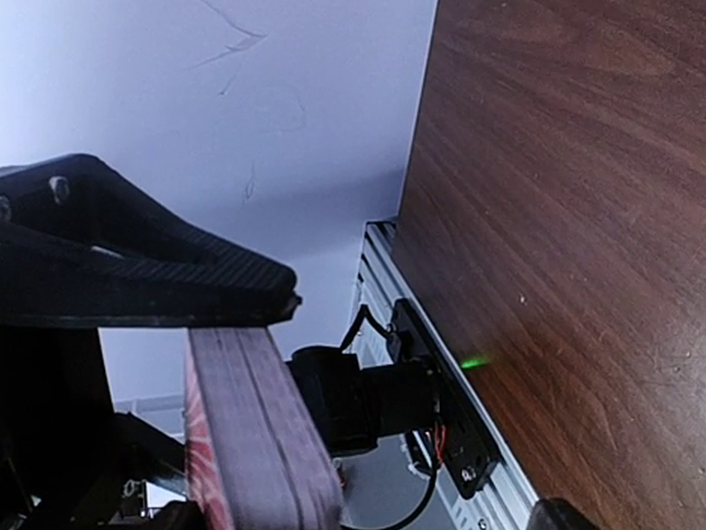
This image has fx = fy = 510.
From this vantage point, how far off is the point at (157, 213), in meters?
0.115 m
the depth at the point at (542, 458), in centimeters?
30.9 cm
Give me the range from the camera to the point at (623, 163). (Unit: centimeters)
23.2 cm
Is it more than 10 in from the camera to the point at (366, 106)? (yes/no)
Yes
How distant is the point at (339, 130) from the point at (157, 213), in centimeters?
41.6 cm
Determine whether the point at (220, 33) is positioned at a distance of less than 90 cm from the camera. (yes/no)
Yes
